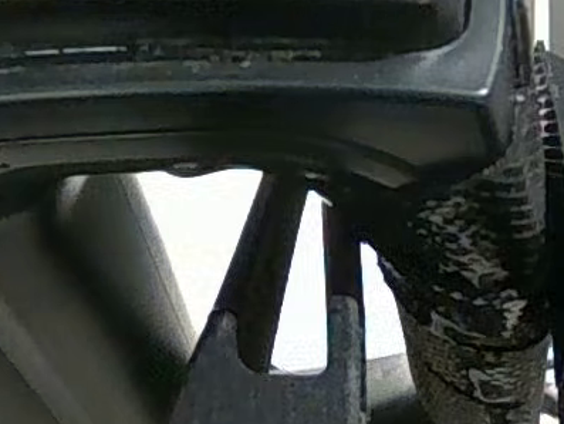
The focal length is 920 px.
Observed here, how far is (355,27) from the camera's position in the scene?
0.259 ft

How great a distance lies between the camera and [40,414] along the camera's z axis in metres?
0.130

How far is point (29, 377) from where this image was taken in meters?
0.123

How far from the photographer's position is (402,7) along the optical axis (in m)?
0.077
